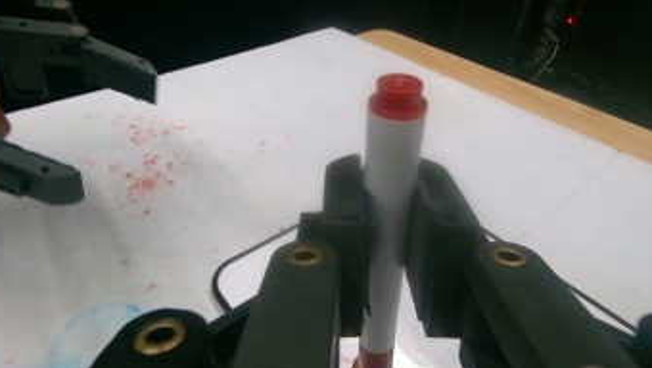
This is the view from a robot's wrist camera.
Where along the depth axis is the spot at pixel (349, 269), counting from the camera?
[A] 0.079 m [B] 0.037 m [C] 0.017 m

[A]

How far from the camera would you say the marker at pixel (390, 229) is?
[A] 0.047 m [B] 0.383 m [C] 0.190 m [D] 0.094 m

[D]

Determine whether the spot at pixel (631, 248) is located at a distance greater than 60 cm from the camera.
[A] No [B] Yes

[A]

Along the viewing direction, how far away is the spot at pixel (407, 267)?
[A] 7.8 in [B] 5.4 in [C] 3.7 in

[C]

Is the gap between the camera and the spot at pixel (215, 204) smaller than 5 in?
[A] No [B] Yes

[A]

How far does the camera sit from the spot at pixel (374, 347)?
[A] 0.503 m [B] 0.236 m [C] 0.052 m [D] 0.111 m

[D]

